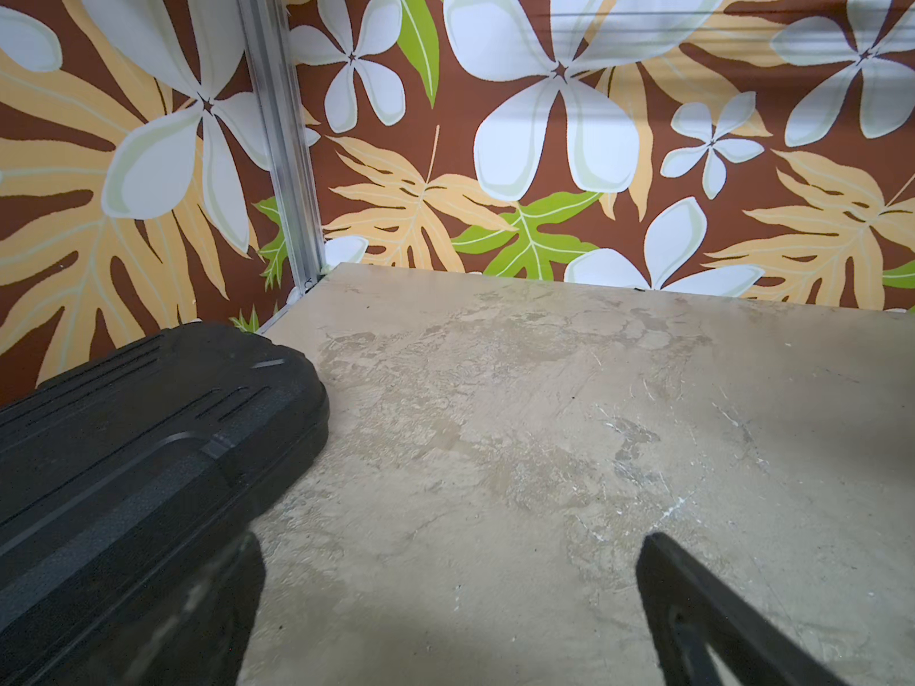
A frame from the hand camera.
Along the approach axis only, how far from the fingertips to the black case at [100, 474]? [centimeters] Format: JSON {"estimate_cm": 6.7}
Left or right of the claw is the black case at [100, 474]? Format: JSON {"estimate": "left"}
